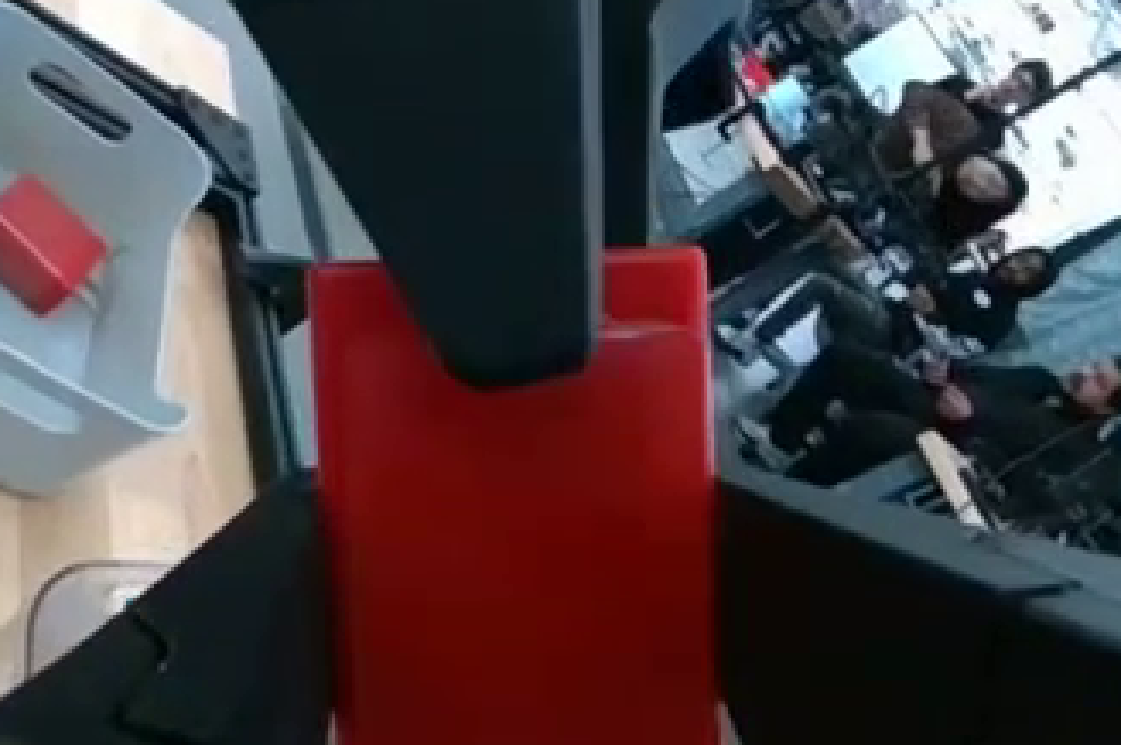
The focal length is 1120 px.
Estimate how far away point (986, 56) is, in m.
3.76
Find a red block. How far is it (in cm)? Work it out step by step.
Pixel: (29, 237)
Endpoints: (1, 280), (71, 210)
Apparent size = √((71 - 1)² + (280 - 210)²) = 99 px
True size ≈ 4.9 cm
Distance from the camera = focal length × true size / apparent size = 1120 × 4.9 / 99 = 55.4 cm
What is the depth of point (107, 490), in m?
0.52
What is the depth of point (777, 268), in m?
3.66
